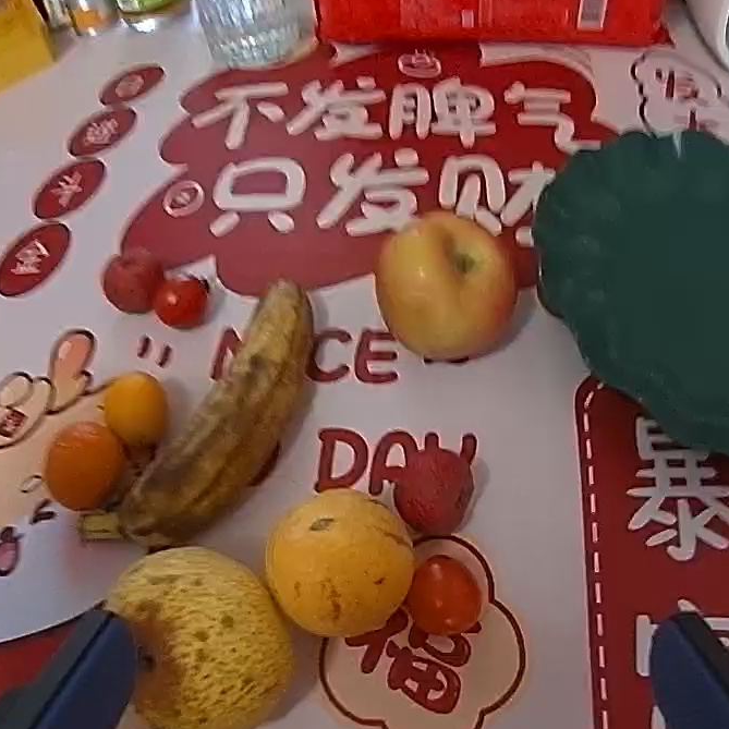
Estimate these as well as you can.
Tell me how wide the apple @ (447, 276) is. Probably around 6.3 cm.
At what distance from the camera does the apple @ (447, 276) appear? 27.5 cm.
